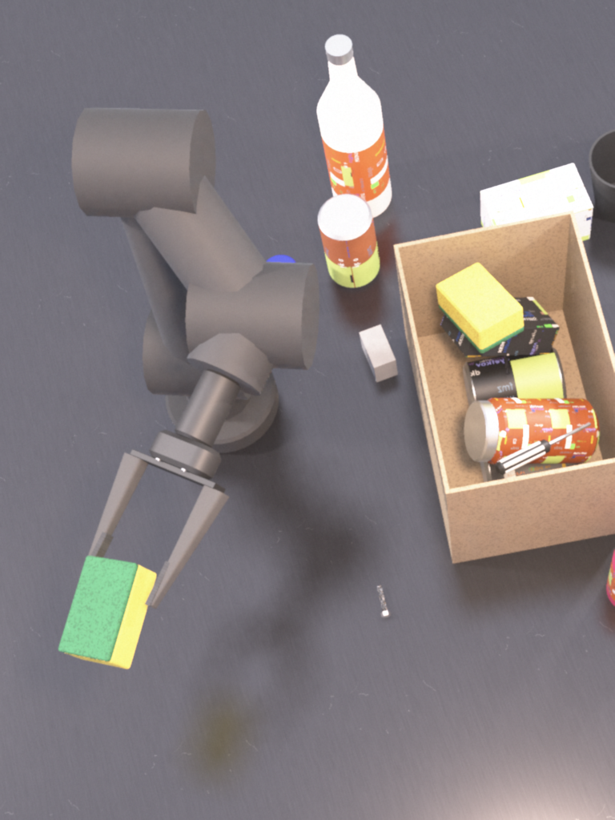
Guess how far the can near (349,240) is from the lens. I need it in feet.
5.4 feet.

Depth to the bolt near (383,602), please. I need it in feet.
5.2 feet.

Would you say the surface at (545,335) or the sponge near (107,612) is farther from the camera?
The surface at (545,335).

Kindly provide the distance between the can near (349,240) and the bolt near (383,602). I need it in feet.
1.4 feet.

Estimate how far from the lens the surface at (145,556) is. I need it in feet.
5.4 feet.

